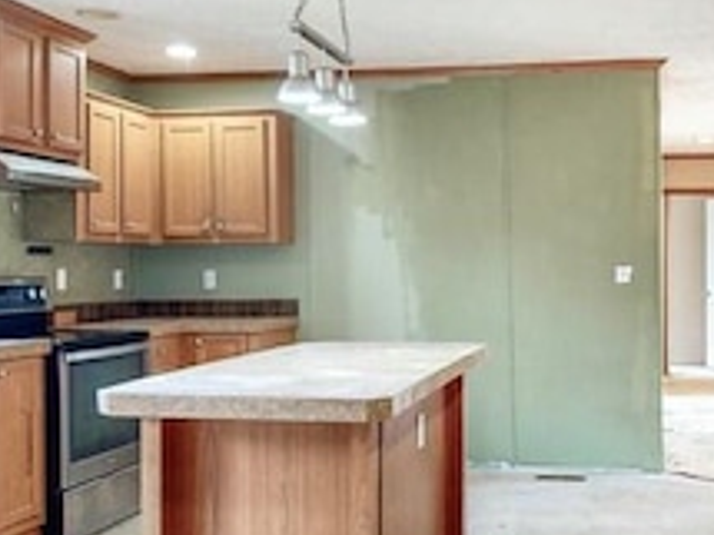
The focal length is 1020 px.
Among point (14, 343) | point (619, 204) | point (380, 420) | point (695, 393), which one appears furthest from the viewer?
point (695, 393)

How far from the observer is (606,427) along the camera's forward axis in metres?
5.74

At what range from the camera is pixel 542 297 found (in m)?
5.84

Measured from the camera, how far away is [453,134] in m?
5.99

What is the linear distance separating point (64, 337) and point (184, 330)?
2.60ft

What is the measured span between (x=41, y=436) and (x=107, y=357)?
0.47m

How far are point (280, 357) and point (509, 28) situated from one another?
2353mm

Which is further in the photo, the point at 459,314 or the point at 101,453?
the point at 459,314

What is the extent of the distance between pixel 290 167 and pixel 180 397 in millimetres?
3807

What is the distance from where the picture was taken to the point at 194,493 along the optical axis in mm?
2709

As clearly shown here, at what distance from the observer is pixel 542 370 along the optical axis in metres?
5.85

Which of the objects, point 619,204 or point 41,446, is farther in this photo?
point 619,204

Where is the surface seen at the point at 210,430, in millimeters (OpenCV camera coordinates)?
(-356, 415, 2689)

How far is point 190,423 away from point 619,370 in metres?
3.58

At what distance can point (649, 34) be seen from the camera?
16.3 ft

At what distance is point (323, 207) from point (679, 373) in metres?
6.00

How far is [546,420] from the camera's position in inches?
230

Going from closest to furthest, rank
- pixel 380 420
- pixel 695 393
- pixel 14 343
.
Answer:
pixel 380 420, pixel 14 343, pixel 695 393

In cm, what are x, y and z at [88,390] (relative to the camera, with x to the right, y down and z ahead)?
(-115, 54, 473)

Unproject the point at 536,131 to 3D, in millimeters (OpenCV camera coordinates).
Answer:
(1057, -791, 5828)

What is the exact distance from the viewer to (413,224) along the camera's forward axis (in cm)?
607

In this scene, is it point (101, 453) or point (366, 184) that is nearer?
point (101, 453)

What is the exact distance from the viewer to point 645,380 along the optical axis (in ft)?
18.6
